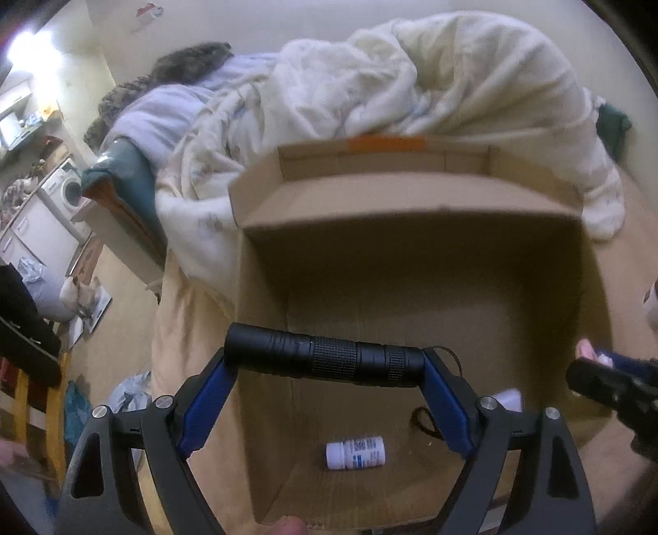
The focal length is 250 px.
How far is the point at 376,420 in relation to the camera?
197 millimetres

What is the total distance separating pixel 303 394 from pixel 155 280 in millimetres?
904

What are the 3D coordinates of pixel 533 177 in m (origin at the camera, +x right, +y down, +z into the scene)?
(0.229, -0.113, 0.193)

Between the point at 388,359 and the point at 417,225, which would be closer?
the point at 388,359

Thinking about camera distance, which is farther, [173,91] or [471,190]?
[173,91]

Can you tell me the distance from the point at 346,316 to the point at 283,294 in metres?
0.061

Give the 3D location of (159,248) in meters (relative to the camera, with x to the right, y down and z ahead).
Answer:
(-0.321, -0.060, 0.408)

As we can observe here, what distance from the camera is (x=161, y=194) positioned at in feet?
0.970

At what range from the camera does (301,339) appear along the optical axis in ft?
0.344

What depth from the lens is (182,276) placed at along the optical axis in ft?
1.144

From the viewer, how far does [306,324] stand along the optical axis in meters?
0.234

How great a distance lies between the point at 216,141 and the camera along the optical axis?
11.26 inches

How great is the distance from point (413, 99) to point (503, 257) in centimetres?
26.7

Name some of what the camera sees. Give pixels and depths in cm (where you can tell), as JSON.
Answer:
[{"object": "washing machine", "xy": [68, 191]}, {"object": "rumpled cream duvet", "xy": [411, 82], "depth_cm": 27.7}, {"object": "open cardboard box", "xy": [411, 231], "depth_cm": 16.0}, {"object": "black flashlight", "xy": [325, 356], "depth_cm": 10.1}, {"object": "dark cord", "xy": [424, 420]}, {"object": "white pill bottle", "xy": [356, 452], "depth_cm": 17.3}]

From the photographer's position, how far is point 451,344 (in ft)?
0.698

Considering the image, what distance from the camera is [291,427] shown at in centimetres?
19.4

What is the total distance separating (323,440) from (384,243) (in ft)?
0.581

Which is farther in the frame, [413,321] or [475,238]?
[413,321]
